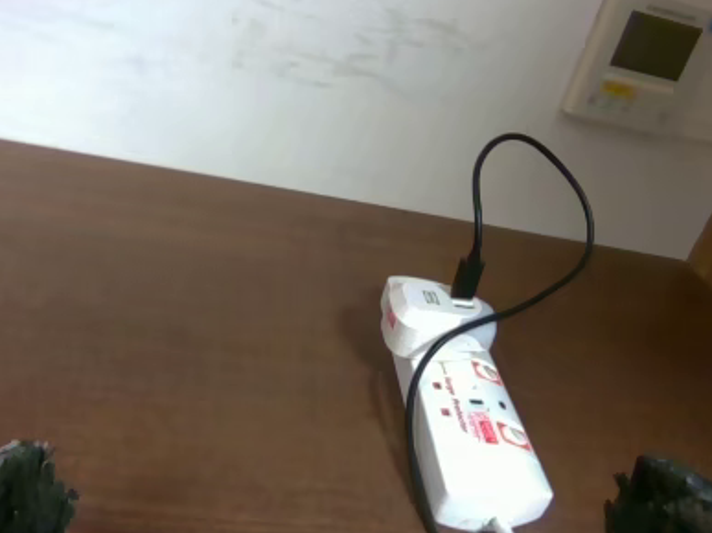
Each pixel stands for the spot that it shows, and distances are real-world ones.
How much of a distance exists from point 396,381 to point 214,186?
0.297 metres

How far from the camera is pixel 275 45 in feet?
1.814

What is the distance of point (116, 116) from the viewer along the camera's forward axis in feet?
1.861

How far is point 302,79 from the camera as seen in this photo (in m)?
0.573

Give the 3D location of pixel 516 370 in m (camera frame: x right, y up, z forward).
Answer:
(0.118, -0.077, 0.445)

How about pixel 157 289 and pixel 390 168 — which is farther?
pixel 390 168

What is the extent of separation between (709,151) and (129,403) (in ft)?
2.172

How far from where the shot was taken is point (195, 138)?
0.588 m

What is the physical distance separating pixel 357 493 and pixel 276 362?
0.347 feet

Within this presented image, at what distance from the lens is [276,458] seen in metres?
0.317

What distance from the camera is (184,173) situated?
1.970 feet

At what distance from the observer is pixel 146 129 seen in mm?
577

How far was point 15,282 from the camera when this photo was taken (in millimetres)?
387

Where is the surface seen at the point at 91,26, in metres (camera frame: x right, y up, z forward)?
(-0.237, 0.215, 0.523)

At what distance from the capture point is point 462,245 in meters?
0.617

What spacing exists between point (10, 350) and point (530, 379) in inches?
13.52

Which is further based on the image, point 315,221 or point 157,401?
point 315,221

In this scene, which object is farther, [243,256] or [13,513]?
[243,256]

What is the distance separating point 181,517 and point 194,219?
0.299 meters

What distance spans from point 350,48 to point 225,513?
0.434 m

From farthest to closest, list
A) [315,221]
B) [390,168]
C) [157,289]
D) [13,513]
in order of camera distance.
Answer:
[390,168] → [315,221] → [157,289] → [13,513]

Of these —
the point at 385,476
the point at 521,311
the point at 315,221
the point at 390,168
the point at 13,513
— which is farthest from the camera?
the point at 390,168

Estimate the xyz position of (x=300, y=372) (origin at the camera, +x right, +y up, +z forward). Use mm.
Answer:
(-35, -68, 383)
